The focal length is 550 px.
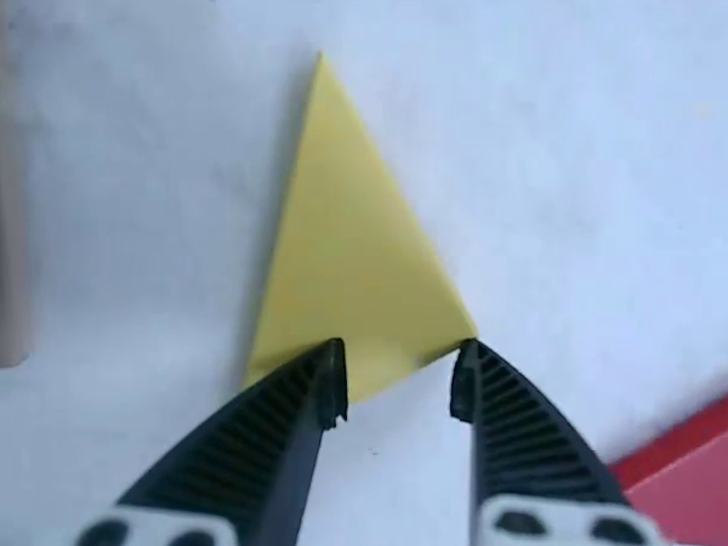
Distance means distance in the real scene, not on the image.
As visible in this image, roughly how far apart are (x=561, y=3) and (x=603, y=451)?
107mm

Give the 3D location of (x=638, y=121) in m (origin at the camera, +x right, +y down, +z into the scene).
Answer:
(0.058, -0.032, 0.116)

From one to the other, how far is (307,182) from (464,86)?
38mm

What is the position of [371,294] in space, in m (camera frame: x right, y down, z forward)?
(0.002, 0.005, 0.122)

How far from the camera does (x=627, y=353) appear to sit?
131mm

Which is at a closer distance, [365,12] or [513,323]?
[365,12]

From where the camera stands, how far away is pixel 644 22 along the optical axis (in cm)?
10.9

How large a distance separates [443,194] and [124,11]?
7.2 centimetres

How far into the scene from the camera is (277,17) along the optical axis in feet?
0.350

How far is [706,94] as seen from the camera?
11.4cm

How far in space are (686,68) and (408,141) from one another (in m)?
0.059

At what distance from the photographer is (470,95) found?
113 mm

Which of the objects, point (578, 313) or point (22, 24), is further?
point (578, 313)

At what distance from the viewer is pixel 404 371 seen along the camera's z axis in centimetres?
12.8

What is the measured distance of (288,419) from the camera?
10.1cm

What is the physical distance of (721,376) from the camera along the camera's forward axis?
0.133m

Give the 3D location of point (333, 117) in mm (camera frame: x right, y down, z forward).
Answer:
(-6, -32, 112)

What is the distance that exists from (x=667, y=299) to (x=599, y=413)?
3.3 cm

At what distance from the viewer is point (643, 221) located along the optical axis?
12.2 cm

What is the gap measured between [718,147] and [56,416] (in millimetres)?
163

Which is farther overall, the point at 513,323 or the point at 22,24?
the point at 513,323
